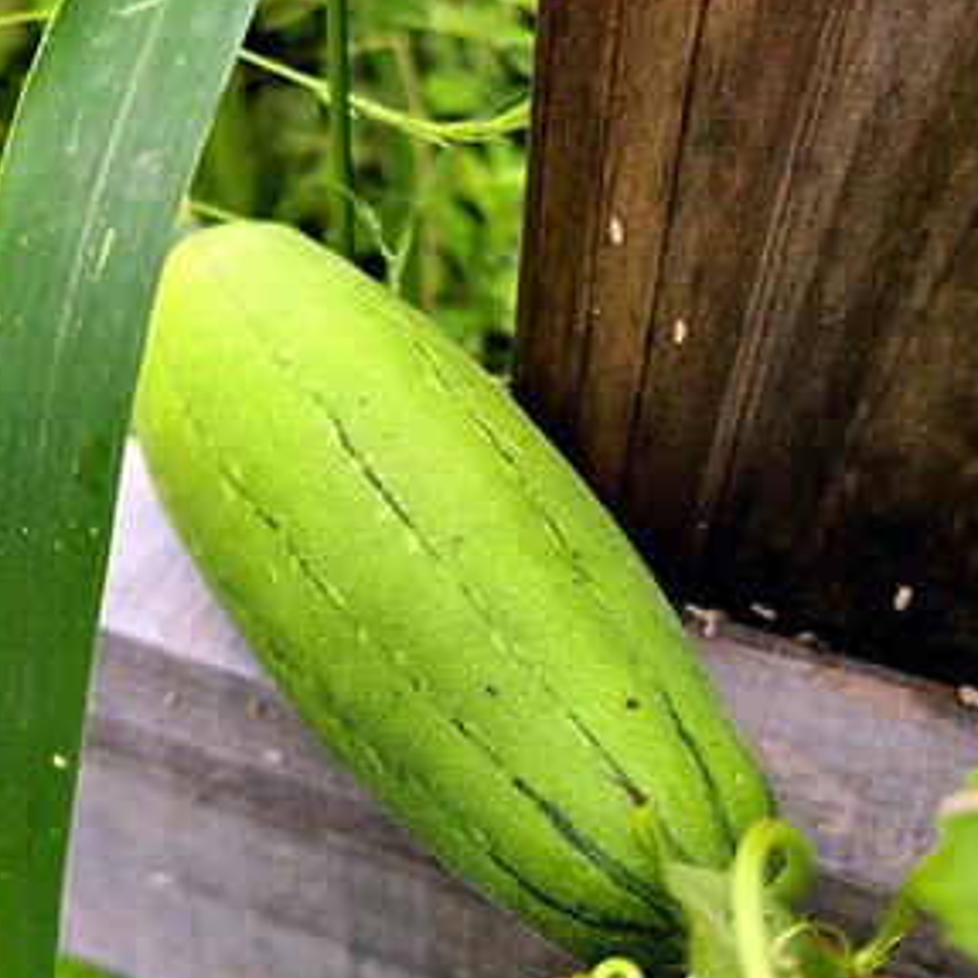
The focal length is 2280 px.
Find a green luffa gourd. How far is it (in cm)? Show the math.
Position in the image: (437, 587)
Edges: (178, 247), (683, 949)
Apparent size = √((683 - 178)² + (949 - 247)²) = 865 px
Physical size ≈ 17.3 cm
Depth = focal length · physical size / apparent size = 2280 · 17.3 / 865 = 45.6 cm
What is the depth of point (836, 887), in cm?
49.5
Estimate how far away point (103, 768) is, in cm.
58.6
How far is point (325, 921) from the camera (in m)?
0.596
